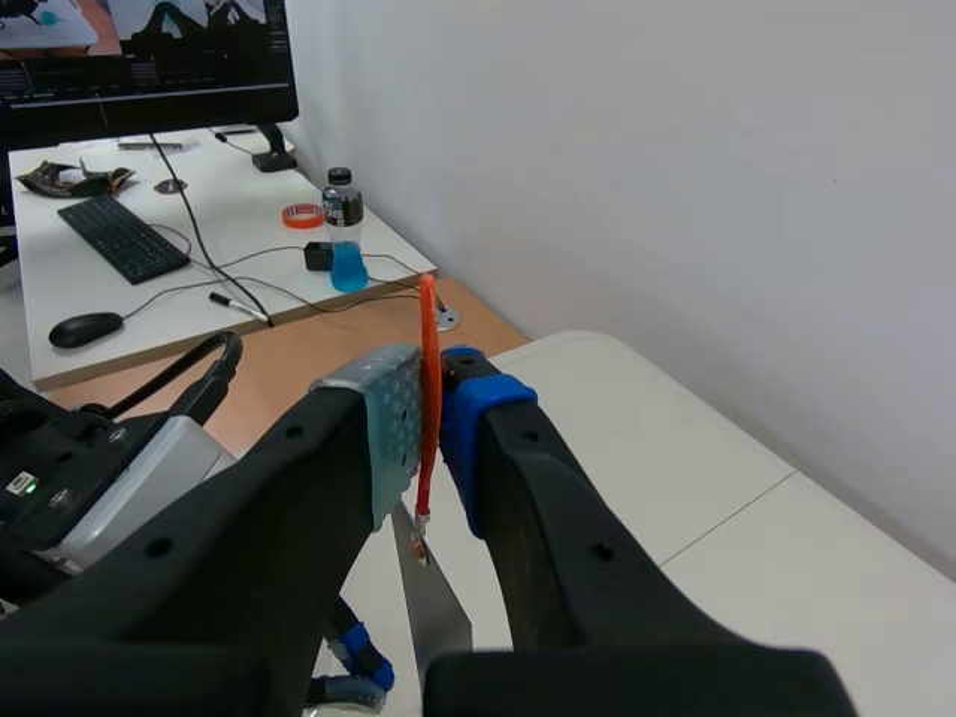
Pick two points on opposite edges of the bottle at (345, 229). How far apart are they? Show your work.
Physical size ≈ 22.5 cm
Opposite edges: (339, 167), (351, 291)
Size in the image = √((351 − 339)² + (291 − 167)²) = 125 px
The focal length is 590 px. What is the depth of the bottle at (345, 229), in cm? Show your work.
Depth = focal length × physical size ÷ size in the image = 590 × 22.5 ÷ 125 = 106.2 cm
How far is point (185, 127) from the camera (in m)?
1.24
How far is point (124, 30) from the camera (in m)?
1.11
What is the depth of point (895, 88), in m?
0.47
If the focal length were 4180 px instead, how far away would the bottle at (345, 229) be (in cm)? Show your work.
Depth = focal length × physical size ÷ size in the image = 4180 × 22.5 ÷ 125 = 752.4 cm
